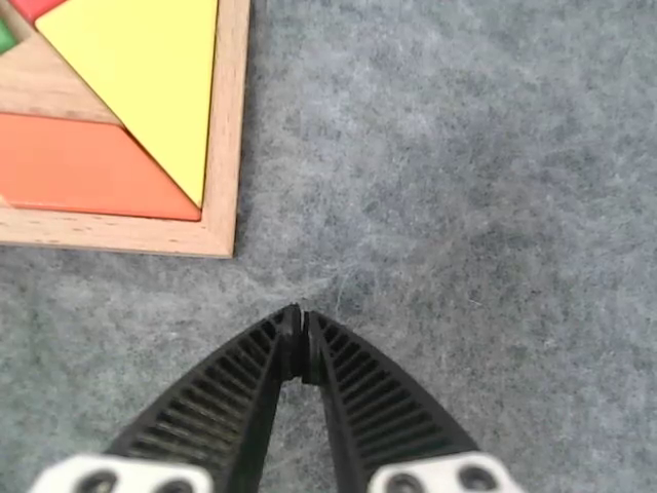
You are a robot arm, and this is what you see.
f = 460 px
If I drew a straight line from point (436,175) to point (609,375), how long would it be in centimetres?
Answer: ~8.8 centimeters
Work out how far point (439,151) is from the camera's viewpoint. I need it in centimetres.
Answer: ~15.6 centimeters
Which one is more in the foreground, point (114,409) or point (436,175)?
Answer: point (114,409)
